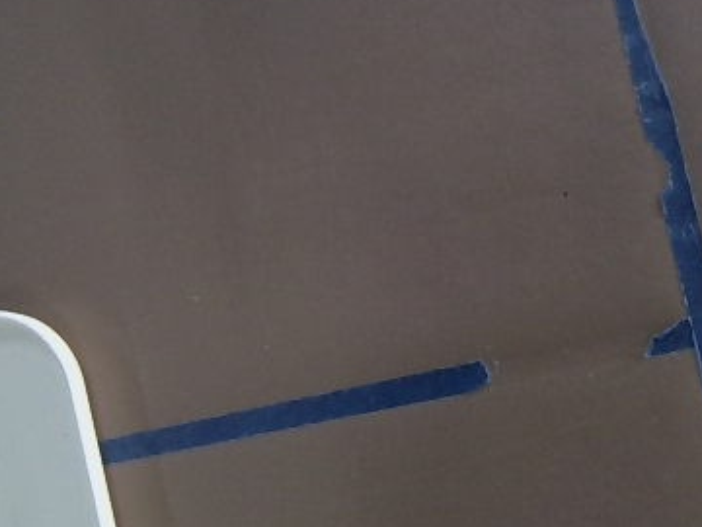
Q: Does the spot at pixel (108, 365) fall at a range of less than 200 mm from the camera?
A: no
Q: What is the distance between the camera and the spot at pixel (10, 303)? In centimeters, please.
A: 35.9 cm
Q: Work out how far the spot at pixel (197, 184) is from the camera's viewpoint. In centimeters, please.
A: 33.4 cm
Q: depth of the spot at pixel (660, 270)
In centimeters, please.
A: 28.5 cm
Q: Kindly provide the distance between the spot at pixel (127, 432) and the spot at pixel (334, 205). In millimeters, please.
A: 117 mm
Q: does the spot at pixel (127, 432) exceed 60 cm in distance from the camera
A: no
